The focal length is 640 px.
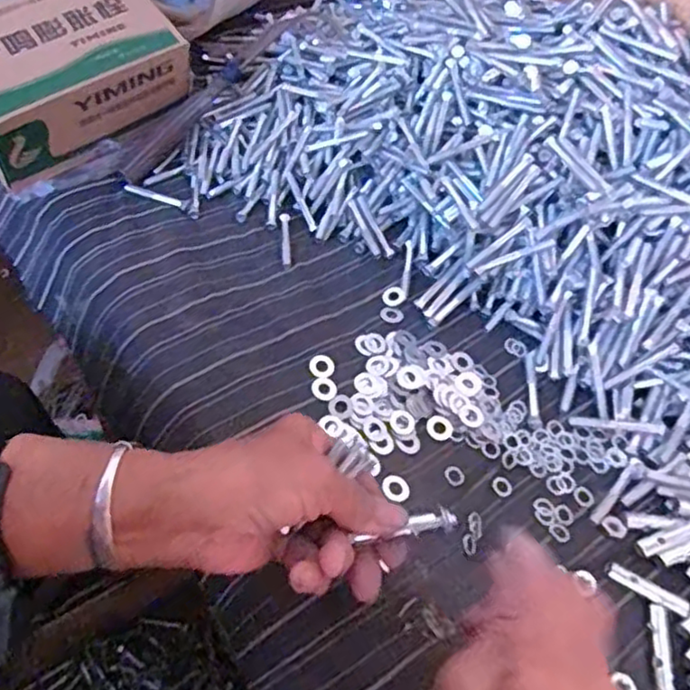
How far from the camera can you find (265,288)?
1.571ft

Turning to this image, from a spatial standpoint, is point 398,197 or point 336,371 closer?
point 336,371

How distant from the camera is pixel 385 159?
54.2 cm

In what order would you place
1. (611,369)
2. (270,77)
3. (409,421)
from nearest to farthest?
(409,421)
(611,369)
(270,77)

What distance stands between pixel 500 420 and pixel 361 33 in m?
0.358

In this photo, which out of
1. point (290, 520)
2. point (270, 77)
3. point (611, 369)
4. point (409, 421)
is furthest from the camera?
point (270, 77)

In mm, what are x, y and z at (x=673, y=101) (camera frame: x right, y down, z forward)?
(234, -178, 486)

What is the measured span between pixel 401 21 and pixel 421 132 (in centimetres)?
11.8

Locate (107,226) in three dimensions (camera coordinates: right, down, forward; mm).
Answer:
(-189, -94, 484)

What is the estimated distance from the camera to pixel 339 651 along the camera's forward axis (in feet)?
2.355

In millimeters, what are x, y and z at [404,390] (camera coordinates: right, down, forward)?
(38, 29, 461)

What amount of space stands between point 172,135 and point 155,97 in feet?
0.115

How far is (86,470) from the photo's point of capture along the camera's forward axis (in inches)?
11.80

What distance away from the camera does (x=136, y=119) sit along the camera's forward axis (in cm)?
51.8

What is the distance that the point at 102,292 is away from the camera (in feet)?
1.514

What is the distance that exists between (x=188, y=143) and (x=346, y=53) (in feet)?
0.538

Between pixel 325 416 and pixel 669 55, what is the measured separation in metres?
0.375

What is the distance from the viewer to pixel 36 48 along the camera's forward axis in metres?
0.460

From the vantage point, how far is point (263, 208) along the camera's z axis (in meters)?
0.531

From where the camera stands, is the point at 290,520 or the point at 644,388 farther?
the point at 644,388

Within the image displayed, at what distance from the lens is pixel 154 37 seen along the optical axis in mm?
482

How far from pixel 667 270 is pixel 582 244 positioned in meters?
0.060
